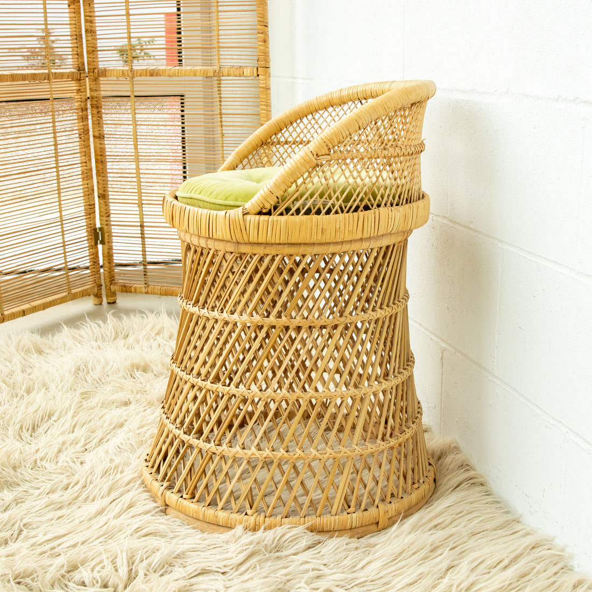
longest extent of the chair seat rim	0.38 metres.
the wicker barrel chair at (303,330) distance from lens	1.66 metres.
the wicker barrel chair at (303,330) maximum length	0.70 metres.
